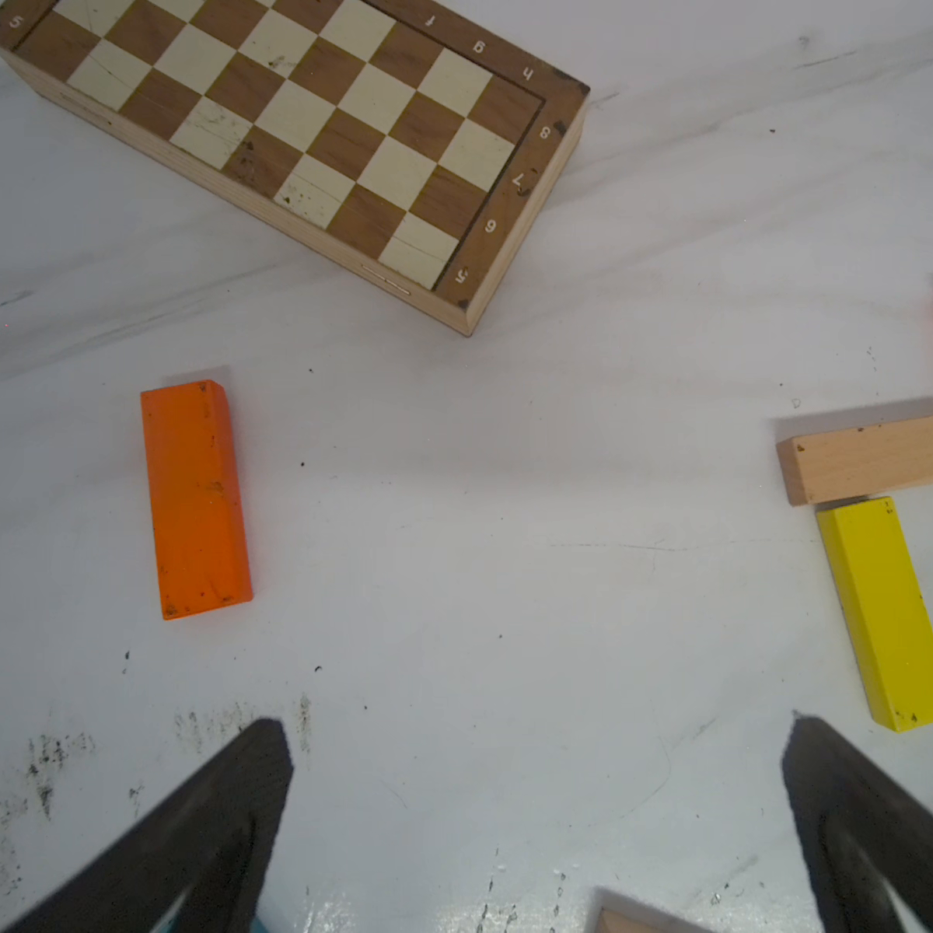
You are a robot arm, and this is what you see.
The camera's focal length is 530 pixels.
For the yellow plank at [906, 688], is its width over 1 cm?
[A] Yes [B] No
[A]
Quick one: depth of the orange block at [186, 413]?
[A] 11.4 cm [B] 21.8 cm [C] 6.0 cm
[B]
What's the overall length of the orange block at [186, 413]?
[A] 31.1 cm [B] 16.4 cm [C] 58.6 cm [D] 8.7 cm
[D]
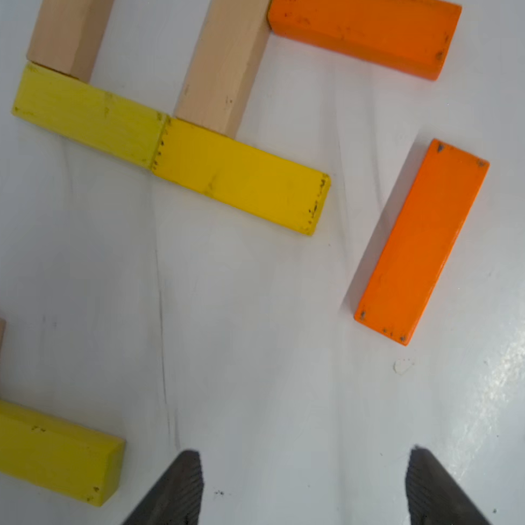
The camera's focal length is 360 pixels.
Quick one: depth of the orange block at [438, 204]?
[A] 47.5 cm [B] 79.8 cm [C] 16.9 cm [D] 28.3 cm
[C]
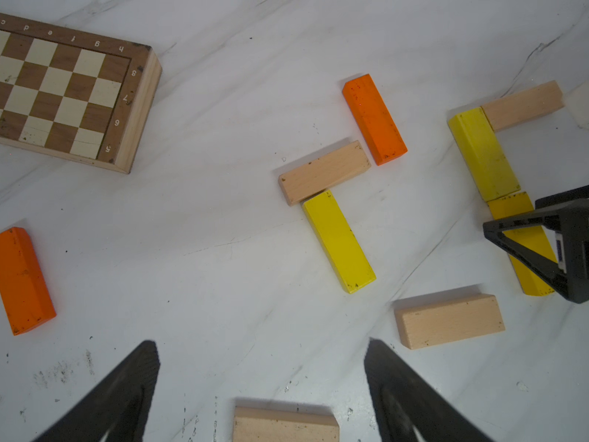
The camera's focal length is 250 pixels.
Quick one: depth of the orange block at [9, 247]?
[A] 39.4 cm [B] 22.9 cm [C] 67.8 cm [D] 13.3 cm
[B]
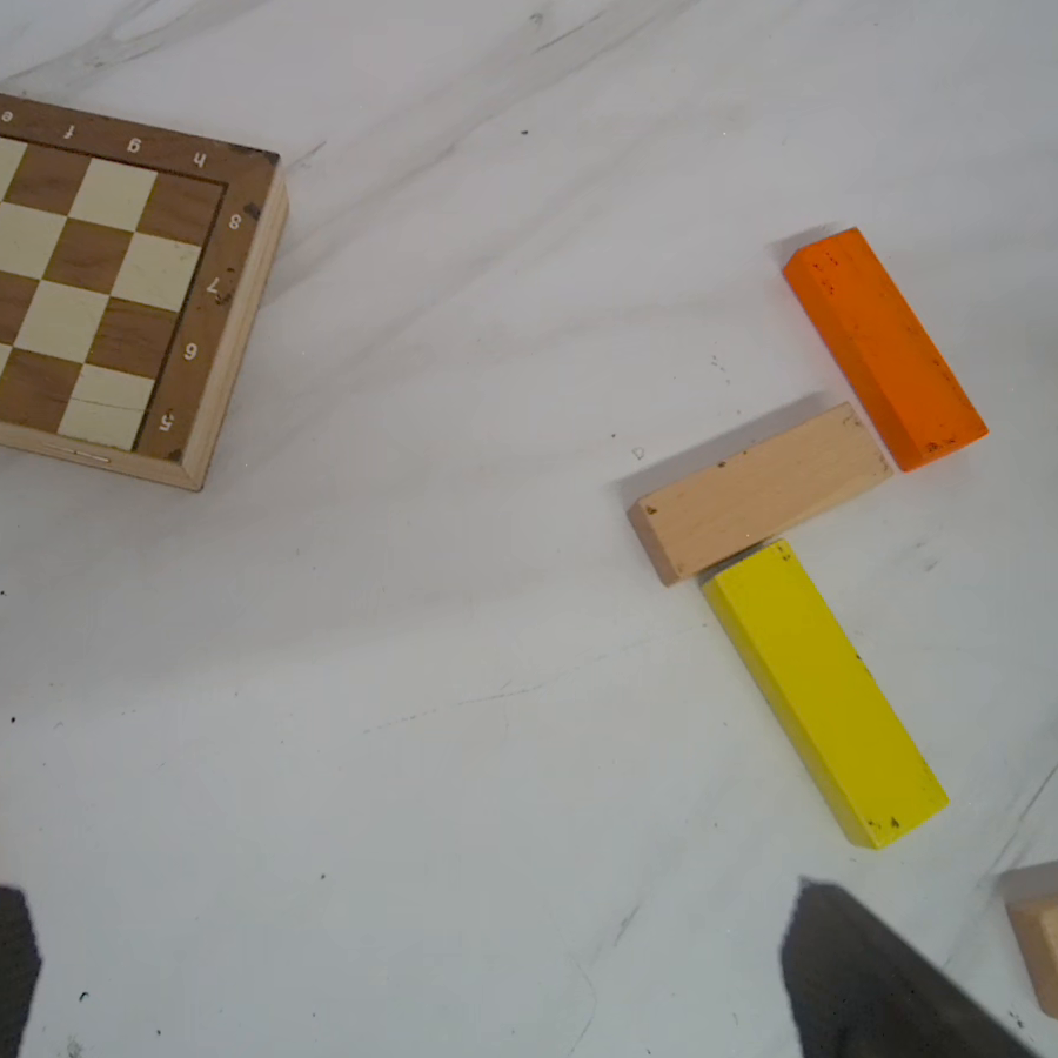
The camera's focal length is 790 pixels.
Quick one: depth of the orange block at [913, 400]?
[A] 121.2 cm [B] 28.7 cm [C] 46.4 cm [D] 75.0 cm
[B]
